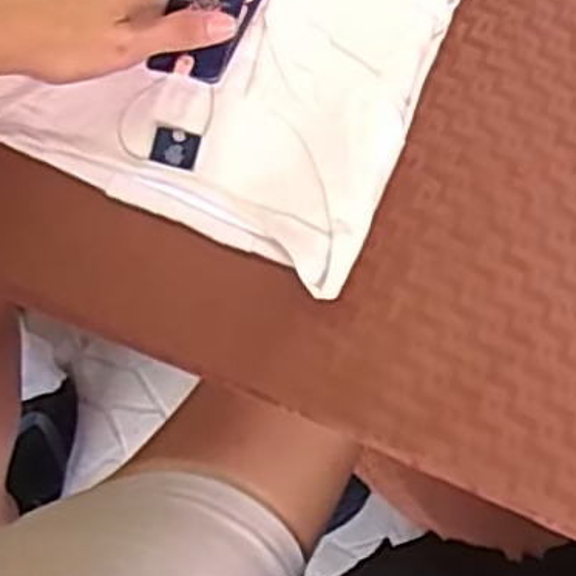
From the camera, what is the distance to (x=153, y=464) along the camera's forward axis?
627mm

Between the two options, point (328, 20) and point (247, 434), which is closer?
point (328, 20)

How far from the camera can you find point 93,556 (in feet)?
1.882

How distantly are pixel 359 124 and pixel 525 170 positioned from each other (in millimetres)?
106

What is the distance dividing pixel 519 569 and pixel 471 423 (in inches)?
5.43

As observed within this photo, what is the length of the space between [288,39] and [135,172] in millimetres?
115

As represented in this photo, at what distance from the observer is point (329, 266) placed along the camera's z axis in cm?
51.4

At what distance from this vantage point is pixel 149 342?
531 millimetres

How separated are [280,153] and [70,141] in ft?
0.383

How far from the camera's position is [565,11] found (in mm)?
605

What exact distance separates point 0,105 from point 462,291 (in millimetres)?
272

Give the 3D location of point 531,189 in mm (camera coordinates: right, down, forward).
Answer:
(138, -57, 566)

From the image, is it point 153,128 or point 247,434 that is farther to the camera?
point 247,434

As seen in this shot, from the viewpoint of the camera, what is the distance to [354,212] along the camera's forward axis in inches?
20.65

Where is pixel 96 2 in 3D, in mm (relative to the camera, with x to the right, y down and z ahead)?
(-97, -145, 487)

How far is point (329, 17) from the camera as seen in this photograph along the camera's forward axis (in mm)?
551

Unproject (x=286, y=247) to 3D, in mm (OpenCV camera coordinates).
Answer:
(-1, -21, 521)

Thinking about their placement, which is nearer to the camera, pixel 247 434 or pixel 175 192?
pixel 175 192

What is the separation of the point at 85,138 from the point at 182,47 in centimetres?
7.6

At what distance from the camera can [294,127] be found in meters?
0.539

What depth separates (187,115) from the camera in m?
0.542
